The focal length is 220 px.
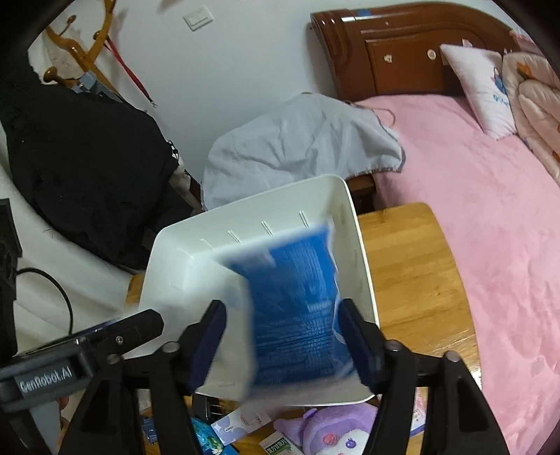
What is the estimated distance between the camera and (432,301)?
8.28 inches

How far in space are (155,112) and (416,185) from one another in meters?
0.980

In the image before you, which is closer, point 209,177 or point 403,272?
point 403,272

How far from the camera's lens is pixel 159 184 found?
45.9 centimetres

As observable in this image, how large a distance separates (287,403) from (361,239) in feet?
0.532

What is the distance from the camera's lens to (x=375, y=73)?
52.0 cm

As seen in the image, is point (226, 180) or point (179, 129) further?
point (179, 129)

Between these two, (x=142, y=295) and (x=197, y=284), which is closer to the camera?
(x=142, y=295)

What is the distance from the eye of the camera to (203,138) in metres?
0.822

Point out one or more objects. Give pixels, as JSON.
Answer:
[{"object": "blue pack", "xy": [298, 308]}]

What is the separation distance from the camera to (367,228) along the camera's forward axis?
0.954 feet

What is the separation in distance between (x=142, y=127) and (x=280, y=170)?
1.248 feet

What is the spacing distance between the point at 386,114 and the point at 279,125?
342 mm

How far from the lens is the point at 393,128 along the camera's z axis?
0.503 m

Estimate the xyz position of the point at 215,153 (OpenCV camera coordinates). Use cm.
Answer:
(-21.2, -29.0, 60.7)

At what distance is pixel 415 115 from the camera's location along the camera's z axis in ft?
1.623

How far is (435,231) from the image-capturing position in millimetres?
247

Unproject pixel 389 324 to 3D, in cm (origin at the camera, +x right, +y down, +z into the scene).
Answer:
(12.4, 9.1, 22.0)
